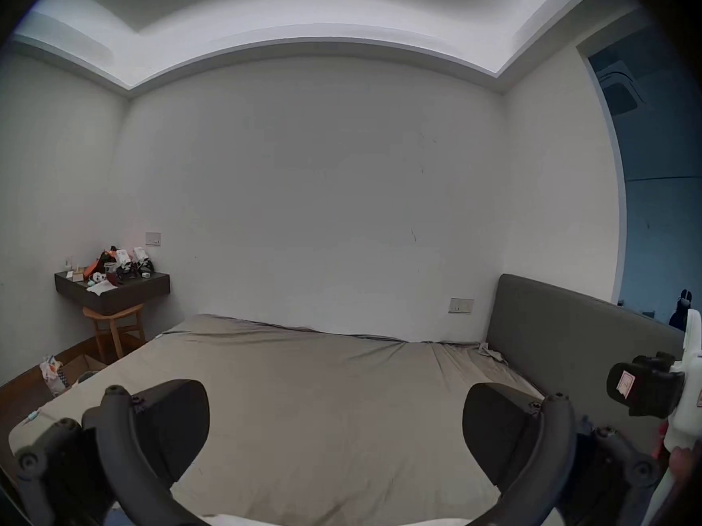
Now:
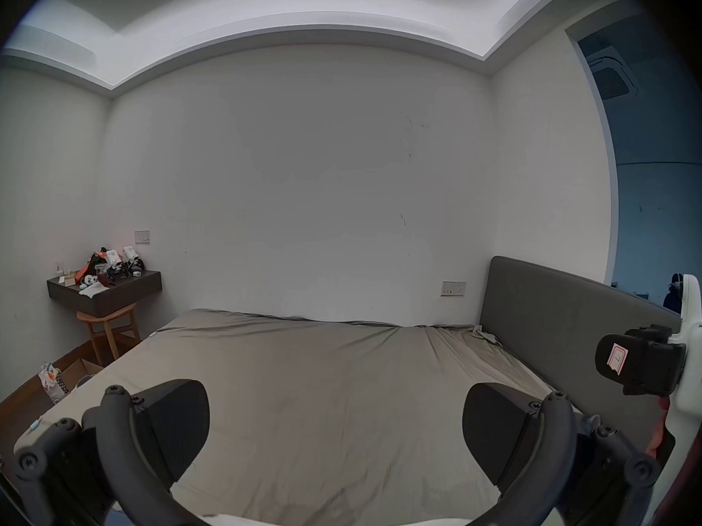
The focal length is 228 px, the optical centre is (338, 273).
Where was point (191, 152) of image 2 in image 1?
[206, 158]
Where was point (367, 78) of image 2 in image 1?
[382, 93]
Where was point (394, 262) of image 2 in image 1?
[403, 277]
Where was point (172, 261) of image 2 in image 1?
[181, 265]
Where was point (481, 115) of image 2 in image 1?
[493, 132]
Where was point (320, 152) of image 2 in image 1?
[334, 165]
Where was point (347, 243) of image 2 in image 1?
[357, 256]
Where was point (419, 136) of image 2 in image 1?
[432, 152]
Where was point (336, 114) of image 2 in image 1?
[350, 128]
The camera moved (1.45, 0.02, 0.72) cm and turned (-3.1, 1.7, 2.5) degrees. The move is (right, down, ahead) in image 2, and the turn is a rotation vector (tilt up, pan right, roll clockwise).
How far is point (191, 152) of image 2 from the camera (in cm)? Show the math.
Match in image 1: (206, 158)
Lens distortion: too large to triangulate
Depth: about 114.7 cm
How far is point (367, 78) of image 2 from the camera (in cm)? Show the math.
Match in image 1: (382, 93)
Lens distortion: too large to triangulate
Depth: about 106.8 cm
